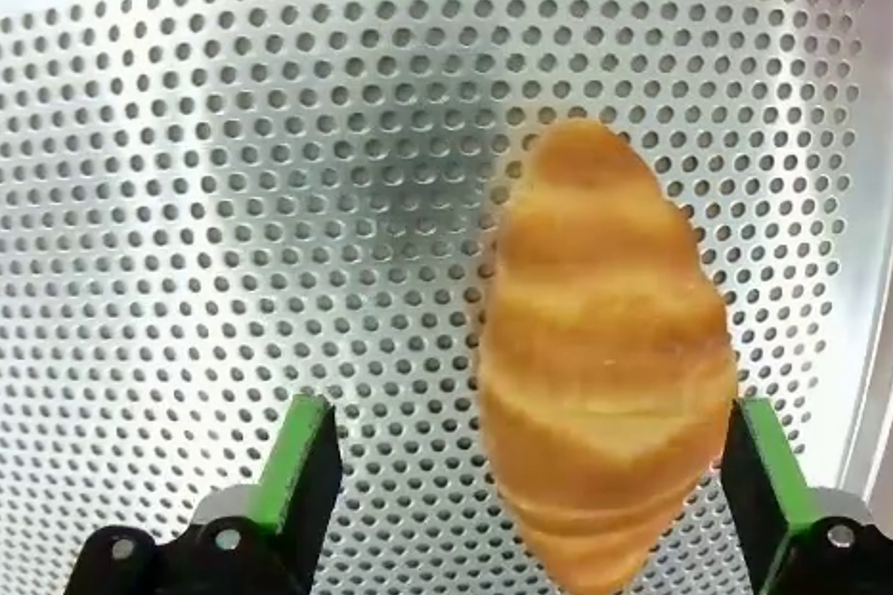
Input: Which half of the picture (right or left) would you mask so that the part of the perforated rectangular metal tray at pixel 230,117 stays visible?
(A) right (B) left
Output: A
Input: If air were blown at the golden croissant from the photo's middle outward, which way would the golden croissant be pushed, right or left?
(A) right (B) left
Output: A
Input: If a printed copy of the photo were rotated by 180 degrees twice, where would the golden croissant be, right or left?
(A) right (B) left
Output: A
